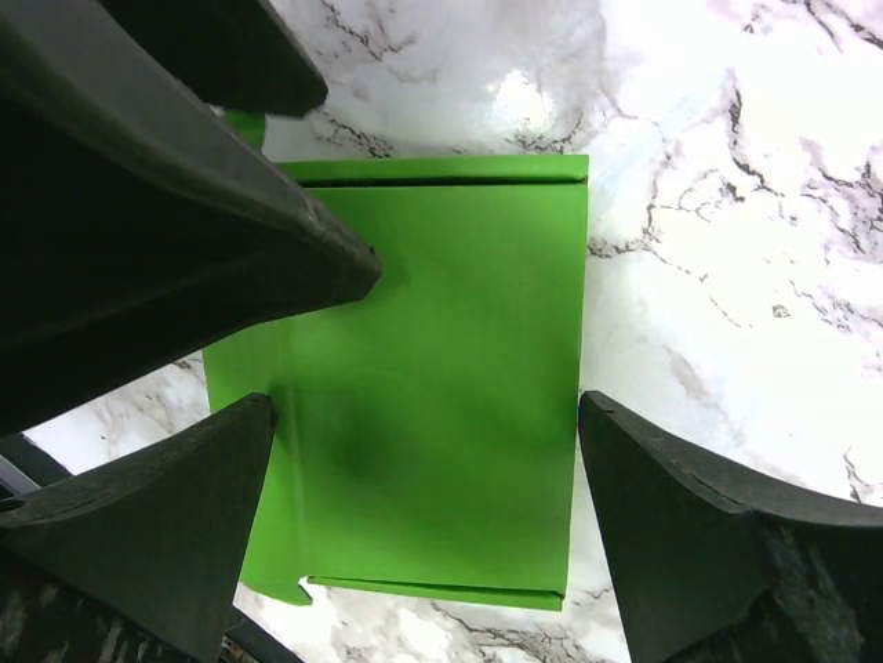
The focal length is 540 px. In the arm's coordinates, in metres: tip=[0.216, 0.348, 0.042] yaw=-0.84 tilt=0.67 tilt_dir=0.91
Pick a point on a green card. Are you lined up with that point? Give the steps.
Green card: pixel (421, 473)
Going straight down, the gripper lands at: (423, 406)
Offset right in the picture ≈ 0.000 m
Offset up in the picture ≈ -0.018 m
Picture right, in the arm's axes = (cos(yaw), sin(yaw)) = (cos(-0.84), sin(-0.84)) = (0.667, -0.745)
Picture up, in the arm's axes = (-sin(yaw), cos(yaw)) = (0.745, 0.667)
Move = offset right × picture right + offset up × picture up = 0.000 × (0.667, -0.745) + (-0.018) × (0.745, 0.667) = (-0.013, -0.012) m
New position = tip + move = (0.216, 0.348) + (-0.013, -0.012) = (0.203, 0.336) m
Distance to move = √((-0.013)² + (-0.012)²) = 0.018 m
Lined up (within 0.02 m)? 0.018 < 0.02, so yes
